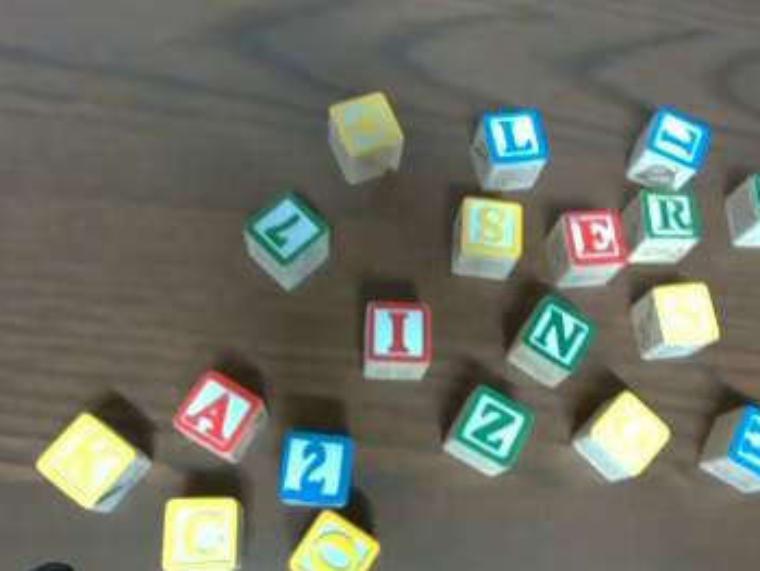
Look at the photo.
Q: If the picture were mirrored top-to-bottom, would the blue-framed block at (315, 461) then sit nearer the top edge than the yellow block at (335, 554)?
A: no
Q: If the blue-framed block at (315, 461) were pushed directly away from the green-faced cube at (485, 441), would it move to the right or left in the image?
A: left
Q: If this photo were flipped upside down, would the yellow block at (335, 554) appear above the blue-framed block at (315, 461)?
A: yes
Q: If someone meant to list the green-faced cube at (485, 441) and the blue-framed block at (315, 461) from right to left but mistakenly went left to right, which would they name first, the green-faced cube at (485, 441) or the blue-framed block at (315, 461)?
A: the blue-framed block
